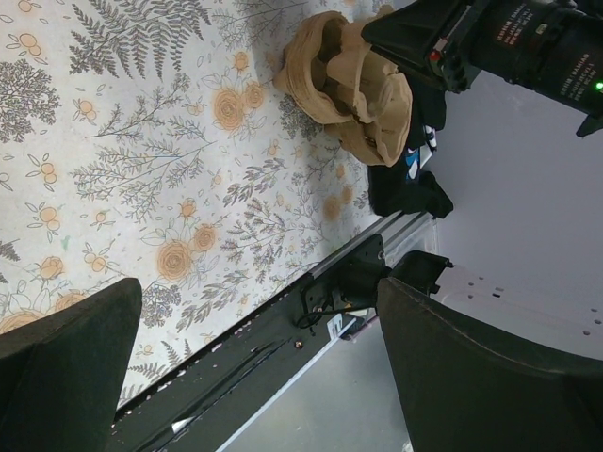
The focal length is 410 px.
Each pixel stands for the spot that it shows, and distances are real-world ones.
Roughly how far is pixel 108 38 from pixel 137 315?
0.964 ft

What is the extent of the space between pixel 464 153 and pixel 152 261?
0.602m

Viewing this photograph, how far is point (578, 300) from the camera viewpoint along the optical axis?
750mm

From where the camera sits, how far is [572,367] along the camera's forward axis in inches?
2.59

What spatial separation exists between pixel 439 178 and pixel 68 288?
0.686 meters

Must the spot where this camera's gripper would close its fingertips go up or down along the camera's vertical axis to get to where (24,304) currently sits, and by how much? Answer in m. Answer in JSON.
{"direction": "down", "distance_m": 0.042}

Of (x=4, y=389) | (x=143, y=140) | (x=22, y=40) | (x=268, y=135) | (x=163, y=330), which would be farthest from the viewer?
(x=268, y=135)

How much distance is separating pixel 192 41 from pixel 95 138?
0.466 feet

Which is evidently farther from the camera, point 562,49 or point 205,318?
point 205,318

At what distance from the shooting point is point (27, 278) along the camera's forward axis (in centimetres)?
30.2

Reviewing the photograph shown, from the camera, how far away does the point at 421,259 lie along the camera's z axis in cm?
53.9

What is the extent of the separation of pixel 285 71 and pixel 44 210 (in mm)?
295

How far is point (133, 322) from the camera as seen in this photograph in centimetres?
13.4

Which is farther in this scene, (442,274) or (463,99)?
(463,99)

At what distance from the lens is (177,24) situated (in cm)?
38.1

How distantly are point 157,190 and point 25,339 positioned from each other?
0.317m

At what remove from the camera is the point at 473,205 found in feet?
2.602

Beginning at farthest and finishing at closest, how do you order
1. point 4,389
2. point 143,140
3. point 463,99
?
point 463,99 > point 143,140 > point 4,389

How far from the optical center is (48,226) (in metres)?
0.311

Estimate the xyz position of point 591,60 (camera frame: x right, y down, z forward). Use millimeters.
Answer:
(196, -112, 292)

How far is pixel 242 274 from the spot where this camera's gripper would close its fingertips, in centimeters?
33.4

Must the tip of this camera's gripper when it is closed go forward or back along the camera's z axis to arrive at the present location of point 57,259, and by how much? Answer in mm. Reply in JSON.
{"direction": "forward", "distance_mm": 170}

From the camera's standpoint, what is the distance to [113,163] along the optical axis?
1.136 feet

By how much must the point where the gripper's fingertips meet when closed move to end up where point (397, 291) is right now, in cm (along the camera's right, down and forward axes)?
(4.5, 0.0, -1.7)

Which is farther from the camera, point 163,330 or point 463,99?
point 463,99

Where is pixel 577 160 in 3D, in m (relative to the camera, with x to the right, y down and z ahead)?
(0.424, -0.101, 0.661)

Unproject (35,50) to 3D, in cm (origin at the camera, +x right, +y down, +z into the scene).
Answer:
(-20.4, -13.5, 29.2)
